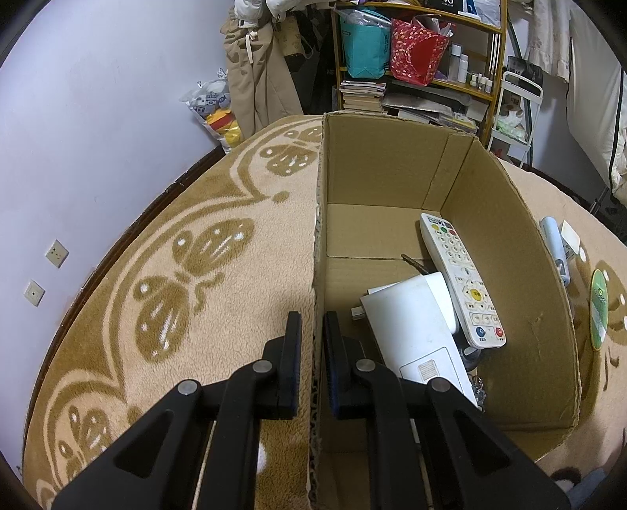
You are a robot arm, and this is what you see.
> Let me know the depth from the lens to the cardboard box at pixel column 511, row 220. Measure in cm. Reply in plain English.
The cardboard box at pixel column 511, row 220 lies at roughly 13.3 centimetres from the camera.
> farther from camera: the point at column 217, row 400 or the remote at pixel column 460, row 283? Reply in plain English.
Of the point at column 217, row 400 and the remote at pixel column 460, row 283, the more distant from the viewpoint is the remote at pixel column 460, row 283.
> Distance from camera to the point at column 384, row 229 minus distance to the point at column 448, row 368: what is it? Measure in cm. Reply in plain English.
The point at column 384, row 229 sits deeper in the scene than the point at column 448, row 368, by 11.6 centimetres.
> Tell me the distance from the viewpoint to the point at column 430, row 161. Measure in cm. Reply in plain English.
The camera is separated from the point at column 430, row 161 by 19.8 centimetres.
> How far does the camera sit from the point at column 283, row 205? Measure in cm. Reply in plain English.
The depth of the point at column 283, row 205 is 29.3 centimetres.
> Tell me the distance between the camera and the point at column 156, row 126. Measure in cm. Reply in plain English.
From the lens, the point at column 156, row 126 is about 76.2 centimetres away.
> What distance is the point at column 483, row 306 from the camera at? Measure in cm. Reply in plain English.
The camera is separated from the point at column 483, row 306 by 14.5 centimetres.
